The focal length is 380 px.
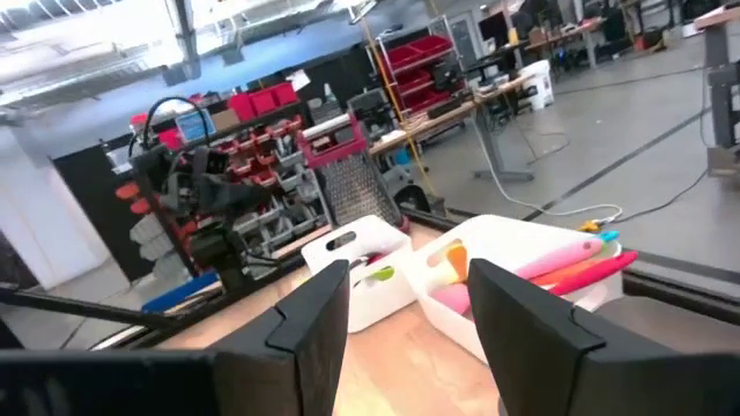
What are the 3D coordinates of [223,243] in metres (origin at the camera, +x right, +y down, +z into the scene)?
(-0.281, 0.060, 0.713)

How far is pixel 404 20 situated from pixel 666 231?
11.930 feet

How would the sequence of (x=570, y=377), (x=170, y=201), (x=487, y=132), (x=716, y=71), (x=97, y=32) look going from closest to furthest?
(x=570, y=377)
(x=170, y=201)
(x=716, y=71)
(x=487, y=132)
(x=97, y=32)

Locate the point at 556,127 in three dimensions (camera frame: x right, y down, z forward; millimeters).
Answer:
(1930, -880, 3903)

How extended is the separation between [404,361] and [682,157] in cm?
271.7

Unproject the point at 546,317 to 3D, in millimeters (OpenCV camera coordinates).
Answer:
(32, 19, 69)

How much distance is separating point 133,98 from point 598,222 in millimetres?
4422

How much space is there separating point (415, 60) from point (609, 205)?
293.3 cm

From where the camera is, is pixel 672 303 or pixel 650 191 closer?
pixel 672 303

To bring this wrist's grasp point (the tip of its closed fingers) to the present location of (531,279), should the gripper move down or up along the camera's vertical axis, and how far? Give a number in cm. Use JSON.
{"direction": "down", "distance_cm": 4.5}

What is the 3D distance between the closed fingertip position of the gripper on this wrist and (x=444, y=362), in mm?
317

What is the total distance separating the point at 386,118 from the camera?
3.02 meters

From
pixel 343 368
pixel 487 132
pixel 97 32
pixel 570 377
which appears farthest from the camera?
pixel 97 32

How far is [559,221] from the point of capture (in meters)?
2.18

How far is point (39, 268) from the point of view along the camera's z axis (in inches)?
152.19

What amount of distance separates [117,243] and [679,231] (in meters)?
4.34

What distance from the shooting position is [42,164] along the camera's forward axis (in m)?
3.76

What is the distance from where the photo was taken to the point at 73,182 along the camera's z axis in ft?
11.35

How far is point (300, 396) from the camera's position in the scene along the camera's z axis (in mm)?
60

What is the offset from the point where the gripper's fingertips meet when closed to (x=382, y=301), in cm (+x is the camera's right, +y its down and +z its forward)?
(0.3, 9.5, 37.0)

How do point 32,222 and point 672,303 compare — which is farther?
point 32,222

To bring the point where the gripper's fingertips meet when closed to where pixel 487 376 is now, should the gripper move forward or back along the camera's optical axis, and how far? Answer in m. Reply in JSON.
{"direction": "forward", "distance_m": 0.240}

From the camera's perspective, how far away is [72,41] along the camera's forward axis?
347.8cm

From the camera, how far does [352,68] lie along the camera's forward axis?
15.307 feet

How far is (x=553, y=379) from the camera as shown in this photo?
0.07m

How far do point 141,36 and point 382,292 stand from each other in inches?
170.68

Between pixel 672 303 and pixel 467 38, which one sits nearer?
pixel 672 303
